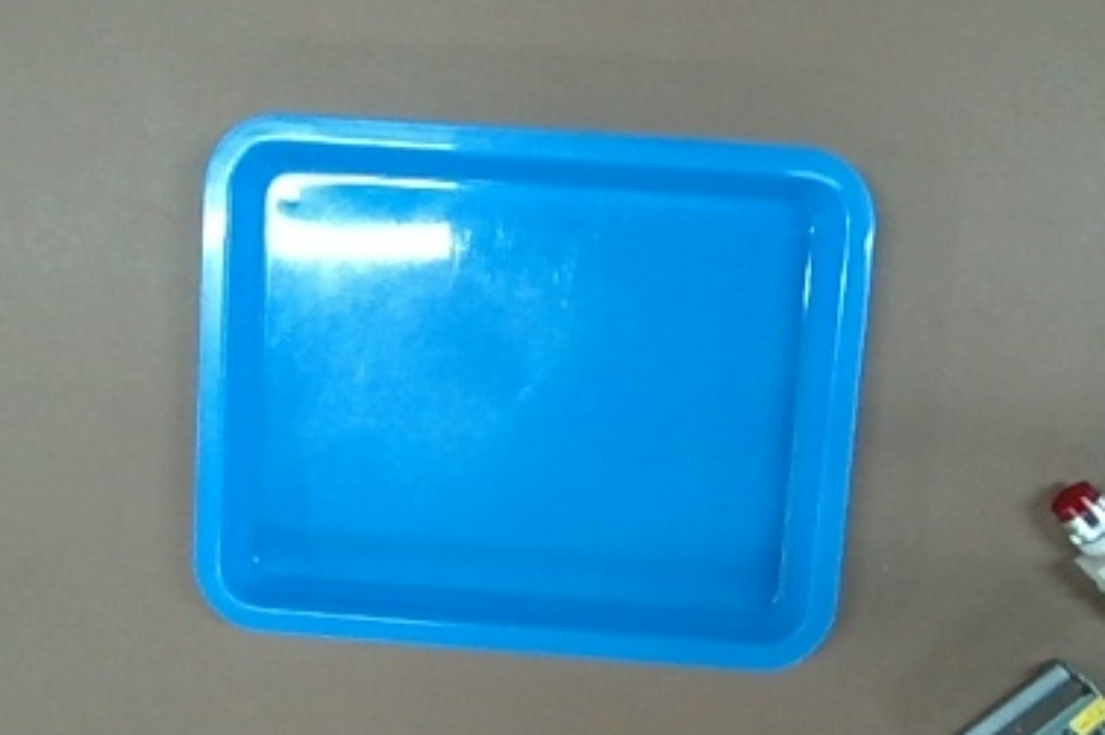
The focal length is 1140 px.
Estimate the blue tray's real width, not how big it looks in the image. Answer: 33.4 centimeters
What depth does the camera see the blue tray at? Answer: 60.2 centimeters
